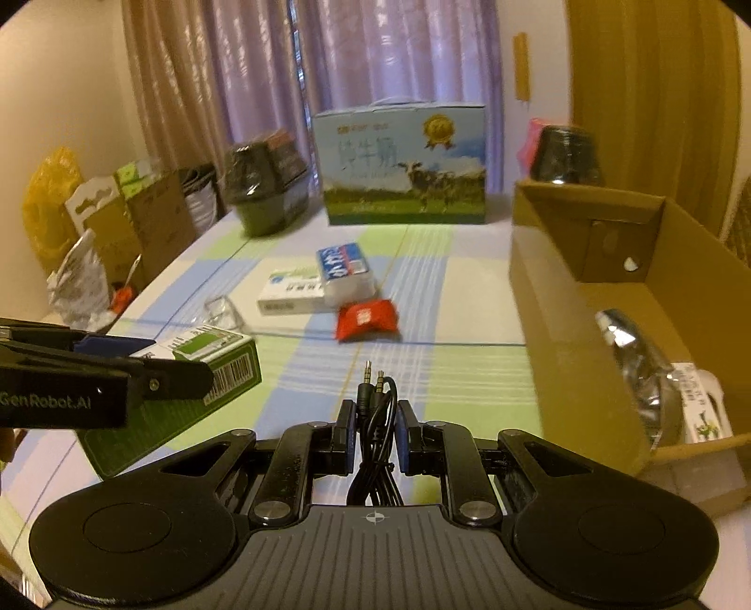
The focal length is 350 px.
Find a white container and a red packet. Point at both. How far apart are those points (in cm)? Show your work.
White container: at (348, 280), depth ≈ 36.8 cm
Red packet: at (361, 318), depth ≈ 36.6 cm
Difference across the image ≈ 4.2 cm
Depth difference = 36.8 − 36.6 = 0.2 cm
Total distance = √(difference across the image² + depth difference²) = √(4.2² + 0.2²) = 4.2 cm
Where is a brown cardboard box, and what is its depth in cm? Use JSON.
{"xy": [671, 278], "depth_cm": 31.5}
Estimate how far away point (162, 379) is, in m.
0.13
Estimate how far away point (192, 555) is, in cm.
4.1
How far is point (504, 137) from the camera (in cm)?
121.4
